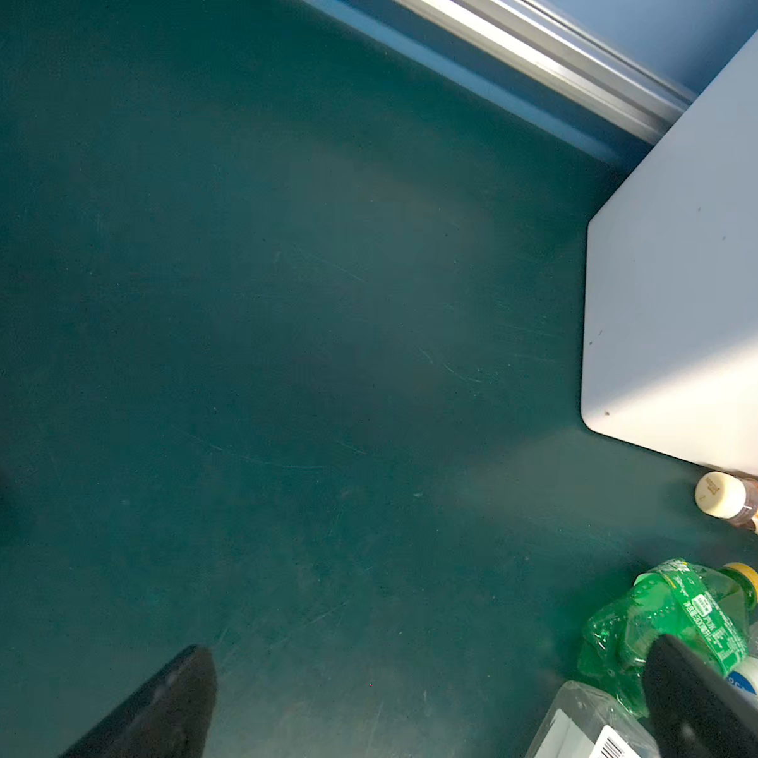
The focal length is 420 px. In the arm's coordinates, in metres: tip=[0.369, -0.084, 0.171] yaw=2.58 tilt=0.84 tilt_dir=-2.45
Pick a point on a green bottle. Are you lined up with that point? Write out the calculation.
Green bottle: pixel (688, 601)
Where the gripper would land if lowered straight down: (326, 600)
Offset right in the picture ≈ 0.225 m
Offset up in the picture ≈ -0.005 m
Picture right, in the arm's axes = (cos(yaw), sin(yaw)) = (cos(2.58), sin(2.58)) = (-0.846, 0.533)
Picture up, in the arm's axes = (-sin(yaw), cos(yaw)) = (-0.533, -0.846)
Move = offset right * picture right + offset up * picture up = 0.225 * (-0.846, 0.533) + (-0.005) * (-0.533, -0.846) = (-0.188, 0.124) m
Target = tip + move = (0.369, -0.084) + (-0.188, 0.124) = (0.181, 0.040) m
Length of the move = sqrt((-0.188)^2 + 0.124^2) = 0.225 m
Lined up (within 0.02 m)? 0.225 >= 0.02, so no
